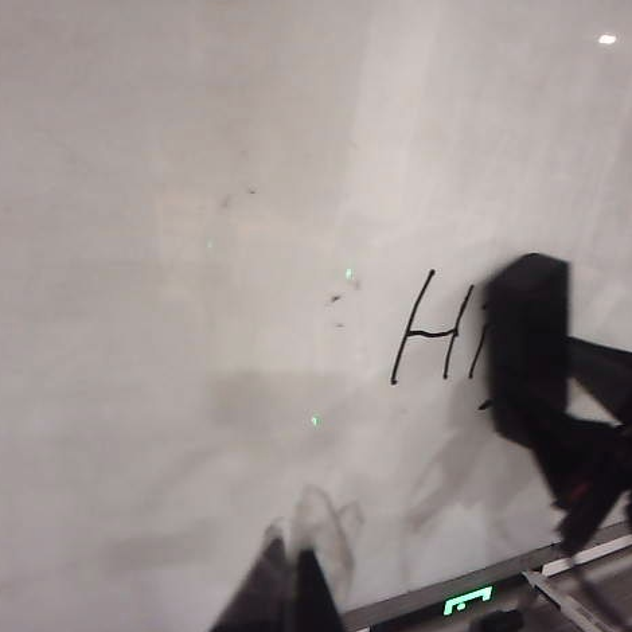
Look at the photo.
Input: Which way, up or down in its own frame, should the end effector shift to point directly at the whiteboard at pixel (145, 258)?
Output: Down
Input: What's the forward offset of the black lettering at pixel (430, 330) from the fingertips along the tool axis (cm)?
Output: 24.4 cm
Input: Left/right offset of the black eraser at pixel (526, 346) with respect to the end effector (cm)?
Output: Right by 11.3 cm
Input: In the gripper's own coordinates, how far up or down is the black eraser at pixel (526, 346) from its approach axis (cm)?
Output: Down by 11.2 cm
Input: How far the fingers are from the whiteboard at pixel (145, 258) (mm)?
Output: 191 mm
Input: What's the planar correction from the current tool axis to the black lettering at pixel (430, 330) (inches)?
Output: Right by 2.2 in, down by 4.0 in
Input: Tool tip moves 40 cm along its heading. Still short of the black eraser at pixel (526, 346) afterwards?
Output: No
